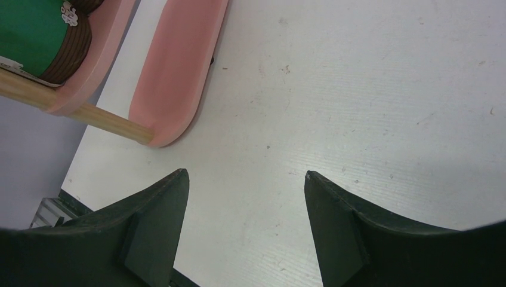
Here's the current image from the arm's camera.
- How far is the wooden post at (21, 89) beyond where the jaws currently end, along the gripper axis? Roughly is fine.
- About 0.17 m, forward only.
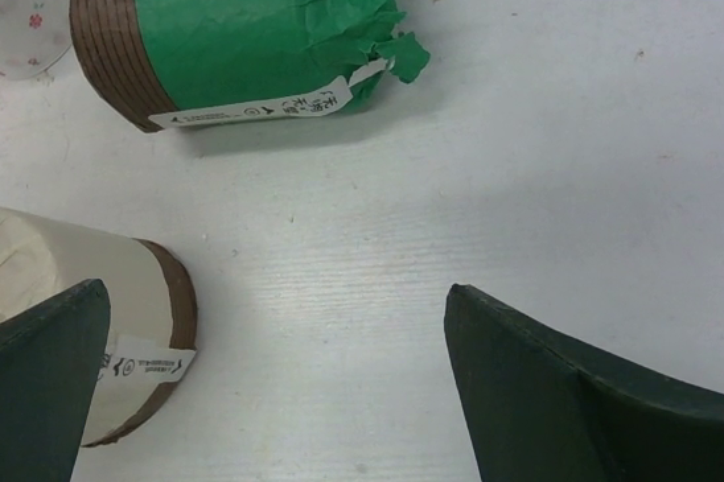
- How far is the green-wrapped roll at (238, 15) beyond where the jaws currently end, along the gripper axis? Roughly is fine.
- About 0.14 m, forward only.
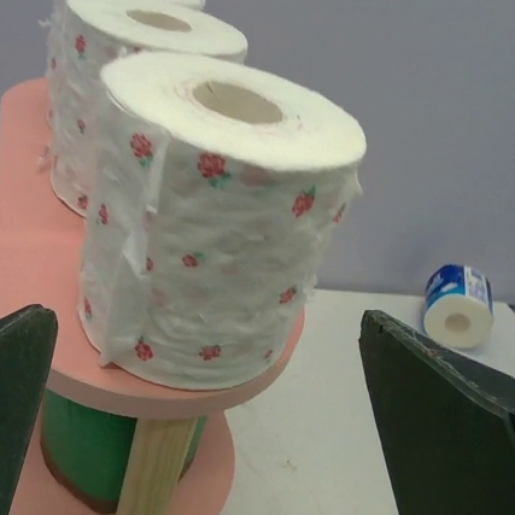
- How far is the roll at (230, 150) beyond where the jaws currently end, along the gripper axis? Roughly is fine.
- About 0.05 m, forward only.
